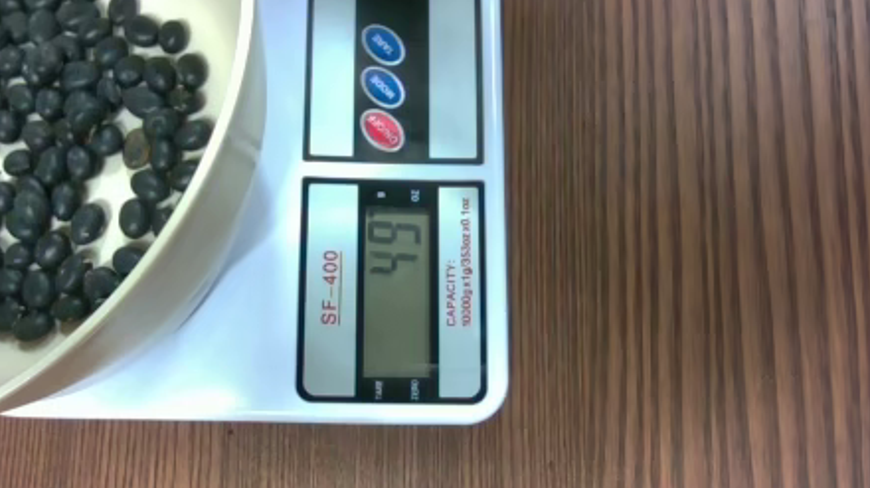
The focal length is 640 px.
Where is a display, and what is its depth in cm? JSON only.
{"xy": [398, 228], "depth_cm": 19.6}
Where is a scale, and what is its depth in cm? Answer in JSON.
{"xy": [345, 330], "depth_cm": 19.1}
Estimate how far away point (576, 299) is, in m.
0.21
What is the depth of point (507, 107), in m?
0.22
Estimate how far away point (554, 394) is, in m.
0.20
